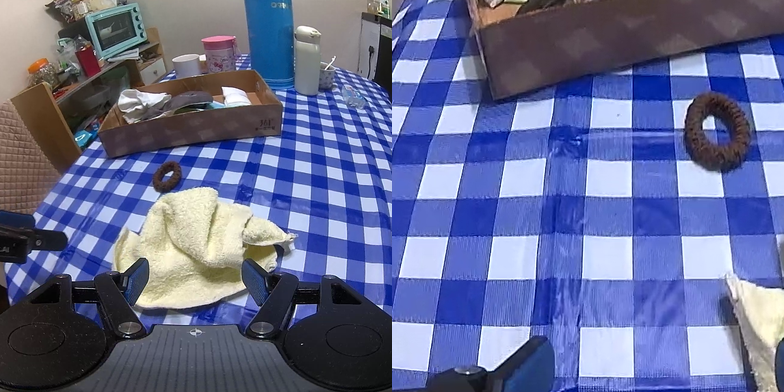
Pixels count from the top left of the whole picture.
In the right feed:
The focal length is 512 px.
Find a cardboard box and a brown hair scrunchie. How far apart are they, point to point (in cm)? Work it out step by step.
Cardboard box: at (679, 27), depth ≈ 34.8 cm
Brown hair scrunchie: at (718, 122), depth ≈ 34.1 cm
Gap in the image plane ≈ 7.6 cm
Depth gap = 34.8 - 34.1 = 0.7 cm
Distance = √(gap in the image plane² + depth gap²) = √(7.6² + 0.7²) = 7.6 cm
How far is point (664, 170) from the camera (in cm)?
31.6
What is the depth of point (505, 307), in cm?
26.1
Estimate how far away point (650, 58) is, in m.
0.366
